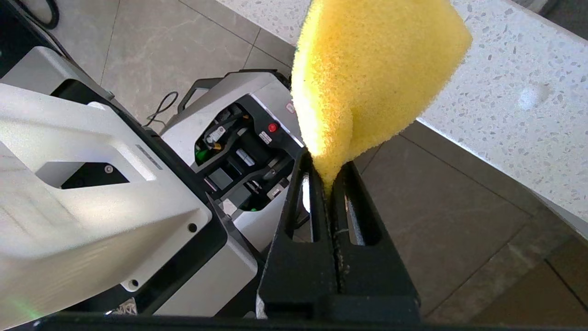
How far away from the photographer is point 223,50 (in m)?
1.16

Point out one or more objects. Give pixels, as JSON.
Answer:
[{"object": "yellow sponge", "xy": [367, 69]}]

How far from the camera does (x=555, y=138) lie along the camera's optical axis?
218mm

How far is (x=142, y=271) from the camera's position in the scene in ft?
1.12

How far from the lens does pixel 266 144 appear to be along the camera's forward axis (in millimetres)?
955

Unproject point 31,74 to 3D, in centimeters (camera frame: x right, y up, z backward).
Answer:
(-29.8, 10.3, -33.2)

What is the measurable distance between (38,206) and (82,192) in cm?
3.8

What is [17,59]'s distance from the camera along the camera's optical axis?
33.6 cm

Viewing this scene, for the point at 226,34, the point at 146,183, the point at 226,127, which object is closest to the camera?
the point at 146,183

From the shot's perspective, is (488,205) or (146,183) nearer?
(146,183)

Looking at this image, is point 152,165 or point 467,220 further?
point 467,220

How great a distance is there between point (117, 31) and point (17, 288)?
145.0 centimetres

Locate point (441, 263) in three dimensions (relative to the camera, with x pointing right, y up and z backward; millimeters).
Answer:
(571, -381, -1148)

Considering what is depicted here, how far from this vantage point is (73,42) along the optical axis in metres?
1.35

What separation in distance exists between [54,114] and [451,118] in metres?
0.32

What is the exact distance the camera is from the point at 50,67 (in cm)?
33.2

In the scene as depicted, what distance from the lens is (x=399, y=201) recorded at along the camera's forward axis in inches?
44.36

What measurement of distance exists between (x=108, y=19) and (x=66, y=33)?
0.26 m
